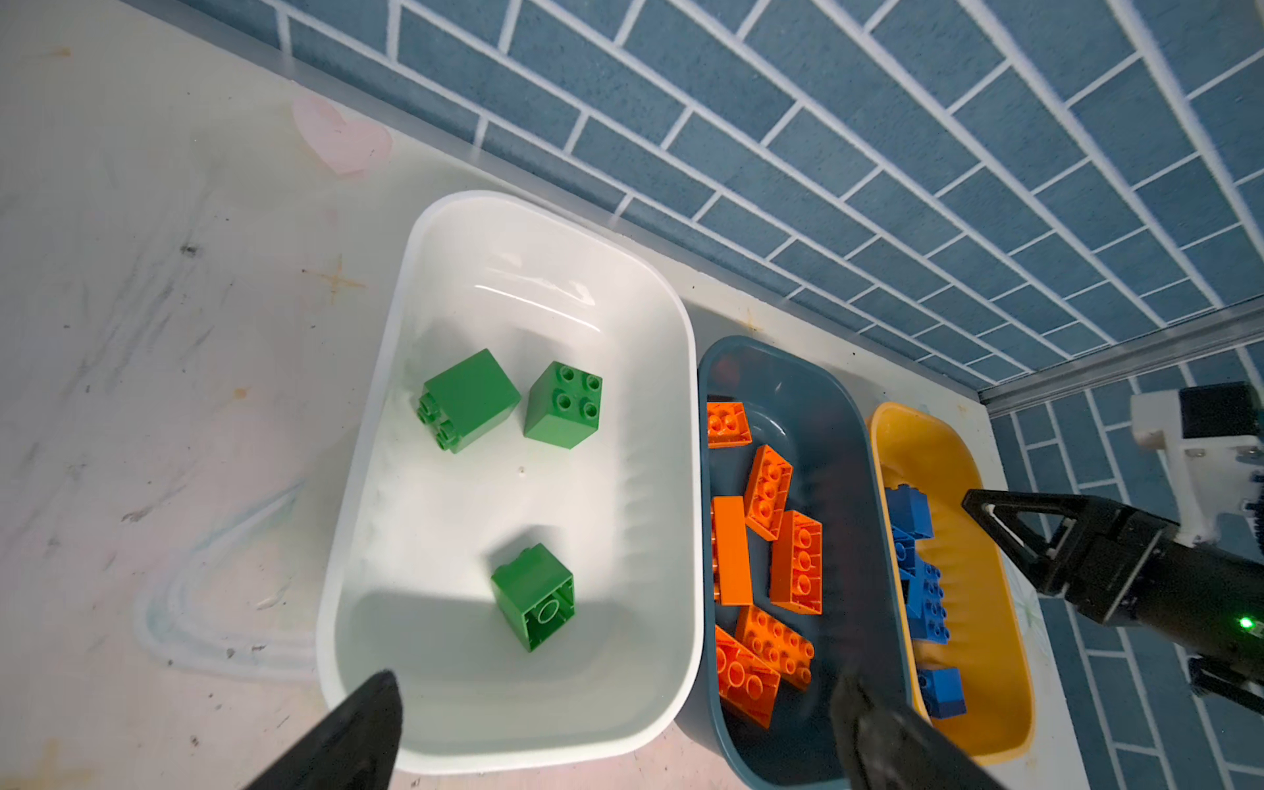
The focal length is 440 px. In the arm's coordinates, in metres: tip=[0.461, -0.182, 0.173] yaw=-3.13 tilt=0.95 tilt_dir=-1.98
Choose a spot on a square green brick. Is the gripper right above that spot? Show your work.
Square green brick: at (563, 401)
Spot straight below the gripper: (451, 648)
Gap right in the picture ≈ 0.036 m
Gap up in the picture ≈ 0.117 m
Picture right, in the arm's axes = (cos(yaw), sin(yaw)) = (cos(-3.13), sin(-3.13)) = (-1.000, -0.012)
Picture up, in the arm's axes = (-sin(yaw), cos(yaw)) = (0.012, -1.000)
Move = gap right * picture right + gap up * picture up = 0.036 * (-1.000, -0.012) + 0.117 * (0.012, -1.000) = (-0.035, -0.117) m
Goal = tip + move = (0.461, -0.182) + (-0.035, -0.117) = (0.426, -0.299) m
Length of the move = sqrt((-0.035)^2 + (-0.117)^2) = 0.122 m
Lined up (within 0.02 m)? 0.122 >= 0.02, so no
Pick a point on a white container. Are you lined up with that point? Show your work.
White container: at (515, 284)
Spot straight below the gripper: (451, 648)
Gap right in the picture ≈ 0.011 m
Gap up in the picture ≈ 0.198 m
Picture right, in the arm's axes = (cos(yaw), sin(yaw)) = (cos(-3.13), sin(-3.13)) = (-1.000, -0.012)
Picture up, in the arm's axes = (-sin(yaw), cos(yaw)) = (0.012, -1.000)
Move = gap right * picture right + gap up * picture up = 0.011 * (-1.000, -0.012) + 0.198 * (0.012, -1.000) = (-0.009, -0.198) m
Goal = tip + move = (0.461, -0.182) + (-0.009, -0.198) = (0.452, -0.380) m
Length of the move = sqrt((-0.009)^2 + (-0.198)^2) = 0.198 m
Lined up (within 0.02 m)? 0.198 >= 0.02, so no
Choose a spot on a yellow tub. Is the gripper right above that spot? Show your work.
Yellow tub: at (919, 448)
Spot straight below the gripper: (451, 648)
Gap right in the picture ≈ 0.400 m
Gap up in the picture ≈ 0.149 m
Picture right, in the arm's axes = (cos(yaw), sin(yaw)) = (cos(-3.13), sin(-3.13)) = (-1.000, -0.012)
Picture up, in the arm's axes = (-sin(yaw), cos(yaw)) = (0.012, -1.000)
Move = gap right * picture right + gap up * picture up = 0.400 * (-1.000, -0.012) + 0.149 * (0.012, -1.000) = (-0.398, -0.154) m
Goal = tip + move = (0.461, -0.182) + (-0.398, -0.154) = (0.063, -0.336) m
Length of the move = sqrt((-0.398)^2 + (-0.154)^2) = 0.427 m
Lined up (within 0.02 m)? 0.427 >= 0.02, so no
